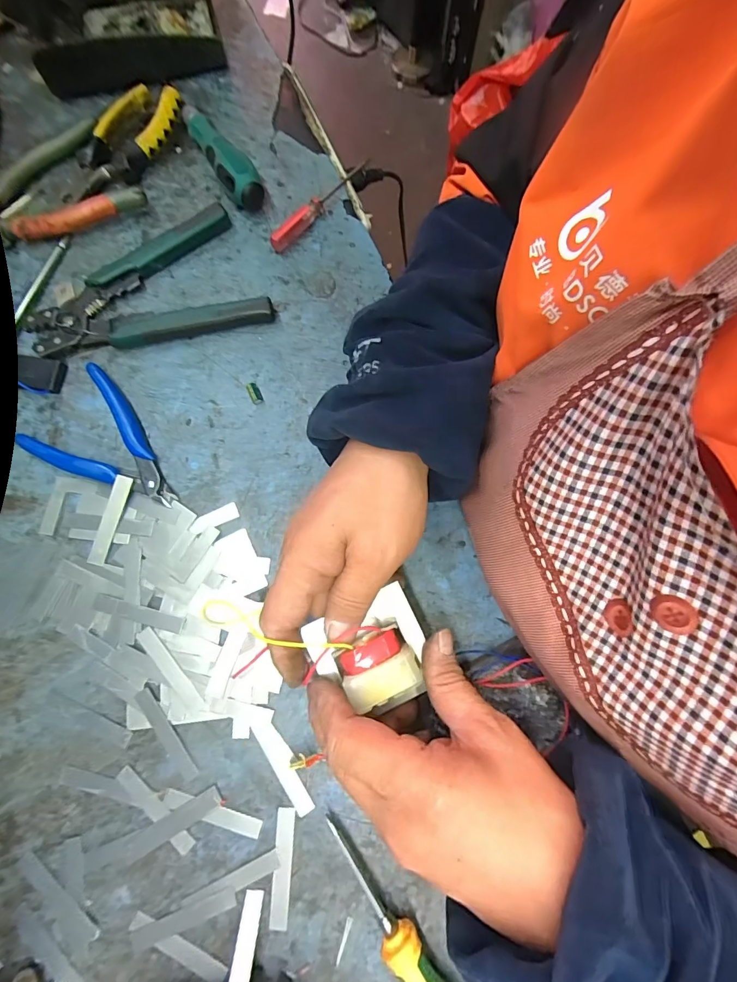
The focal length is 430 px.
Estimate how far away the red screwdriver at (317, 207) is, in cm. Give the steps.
Edge pixels: (274, 251), (365, 162)
Actual span across the line of sight: about 10.9 cm
Span in pixels = sqrt((365 - 274)^2 + (251 - 162)^2) = 127 px
Depth = focal length * actual span / span in pixels = 430 * 10.9 / 127 = 36.9 cm
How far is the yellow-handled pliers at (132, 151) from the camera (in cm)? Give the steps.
Edge pixels: (177, 89), (75, 202)
Actual span across the line of sight: about 13.1 cm
Span in pixels = sqrt((177 - 75)^2 + (202 - 89)^2) = 152 px
Depth = focal length * actual span / span in pixels = 430 * 13.1 / 152 = 37.1 cm
